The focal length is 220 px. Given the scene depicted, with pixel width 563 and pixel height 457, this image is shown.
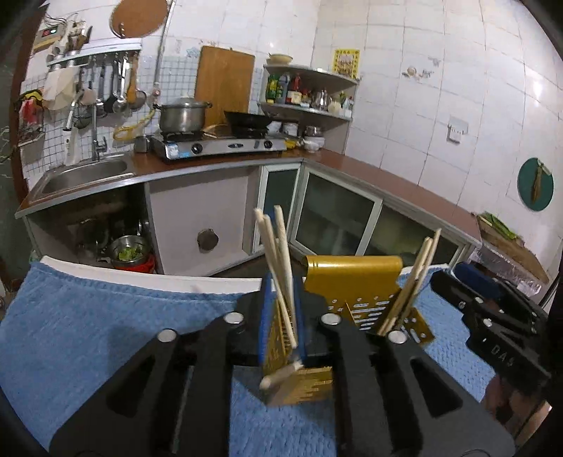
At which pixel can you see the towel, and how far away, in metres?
(105, 317), 0.223 metres

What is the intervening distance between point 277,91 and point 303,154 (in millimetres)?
601

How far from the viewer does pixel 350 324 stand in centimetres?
7.4

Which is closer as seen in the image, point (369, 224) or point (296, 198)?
point (369, 224)

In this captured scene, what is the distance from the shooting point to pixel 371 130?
4.814ft

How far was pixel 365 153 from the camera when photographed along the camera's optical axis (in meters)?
1.557

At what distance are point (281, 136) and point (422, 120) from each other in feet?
3.307

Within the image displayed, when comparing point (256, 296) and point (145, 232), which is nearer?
point (256, 296)

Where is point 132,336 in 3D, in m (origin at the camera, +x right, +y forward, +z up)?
(-0.205, 0.217, -0.155)

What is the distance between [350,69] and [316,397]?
1976 mm

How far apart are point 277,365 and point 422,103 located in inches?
65.84

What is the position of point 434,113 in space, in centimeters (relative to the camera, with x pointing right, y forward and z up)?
(104.6, 106.8, 75.5)

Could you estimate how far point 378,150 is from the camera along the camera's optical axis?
4.847ft

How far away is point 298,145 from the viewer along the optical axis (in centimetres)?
158.3

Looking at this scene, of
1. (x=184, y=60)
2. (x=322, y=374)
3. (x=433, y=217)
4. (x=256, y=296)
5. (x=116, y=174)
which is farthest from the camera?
(x=184, y=60)

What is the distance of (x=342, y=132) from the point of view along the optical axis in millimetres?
1640

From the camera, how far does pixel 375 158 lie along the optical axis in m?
1.512

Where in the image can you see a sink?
(84, 173)

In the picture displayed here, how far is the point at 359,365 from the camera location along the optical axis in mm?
53

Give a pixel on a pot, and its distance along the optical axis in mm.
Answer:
[183,116], 857 mm
